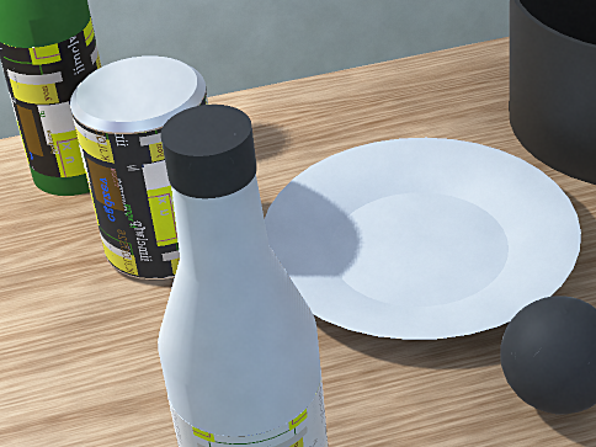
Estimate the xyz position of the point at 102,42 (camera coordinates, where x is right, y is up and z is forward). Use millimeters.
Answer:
(-169, 157, 1033)

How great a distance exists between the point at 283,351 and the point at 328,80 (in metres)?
0.441

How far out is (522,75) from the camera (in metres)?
0.731

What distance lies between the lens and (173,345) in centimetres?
43.1

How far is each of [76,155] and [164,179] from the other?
0.401ft

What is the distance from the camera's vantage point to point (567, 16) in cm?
81.5

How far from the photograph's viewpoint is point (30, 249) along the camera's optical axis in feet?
2.359

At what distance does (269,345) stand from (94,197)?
0.272m

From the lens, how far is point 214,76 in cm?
108.2

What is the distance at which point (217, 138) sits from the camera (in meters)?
0.385

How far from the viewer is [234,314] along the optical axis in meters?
0.415

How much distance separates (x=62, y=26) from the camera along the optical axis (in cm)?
68.9

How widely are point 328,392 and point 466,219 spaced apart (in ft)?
0.502

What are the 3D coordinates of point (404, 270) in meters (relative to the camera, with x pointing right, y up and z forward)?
(0.060, -0.026, 0.671)

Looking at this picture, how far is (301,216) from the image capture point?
70.4 cm

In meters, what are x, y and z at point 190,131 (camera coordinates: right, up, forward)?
(-0.035, 0.030, 0.390)
